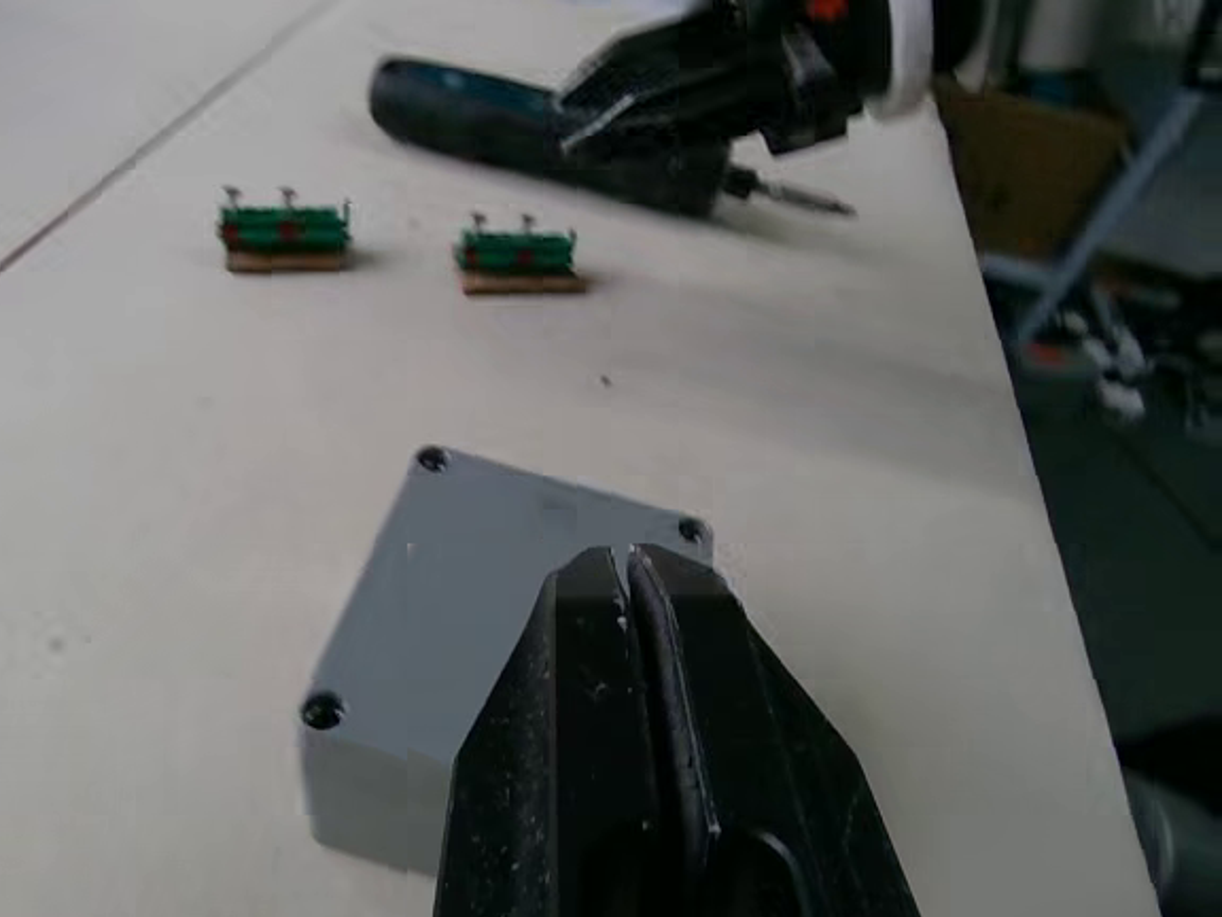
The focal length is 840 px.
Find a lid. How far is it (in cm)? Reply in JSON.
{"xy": [501, 576], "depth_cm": 17.5}
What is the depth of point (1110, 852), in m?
0.215
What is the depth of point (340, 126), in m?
0.395
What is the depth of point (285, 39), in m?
0.435
